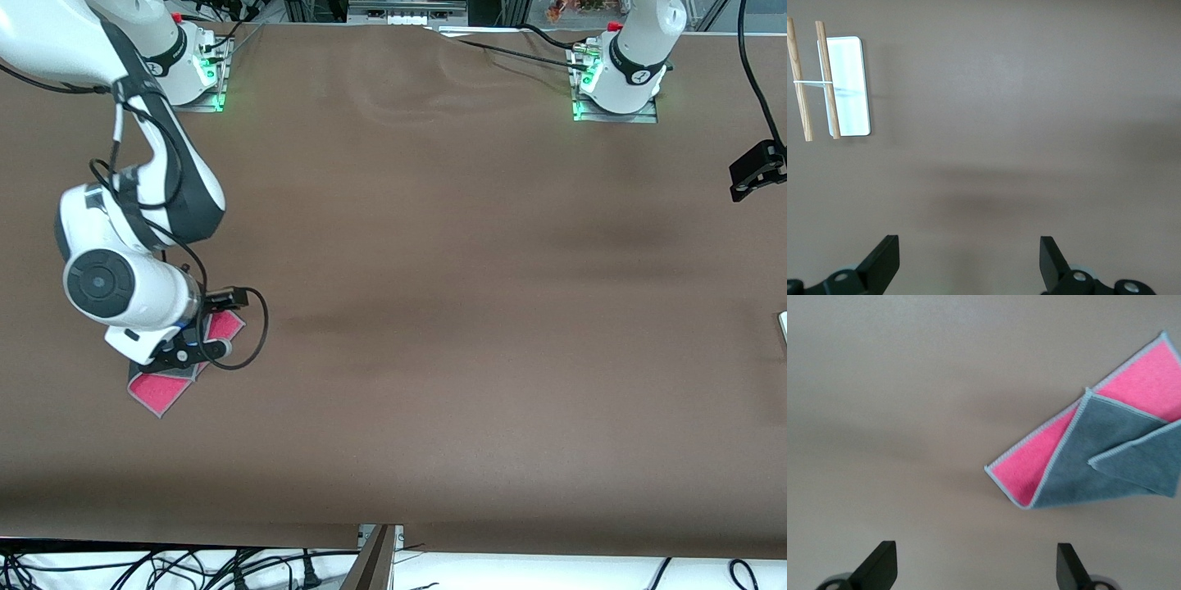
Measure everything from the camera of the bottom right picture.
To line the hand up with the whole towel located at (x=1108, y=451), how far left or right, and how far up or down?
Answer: 5.4in right / 1.6in up.
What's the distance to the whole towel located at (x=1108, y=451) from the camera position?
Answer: 12.0in.
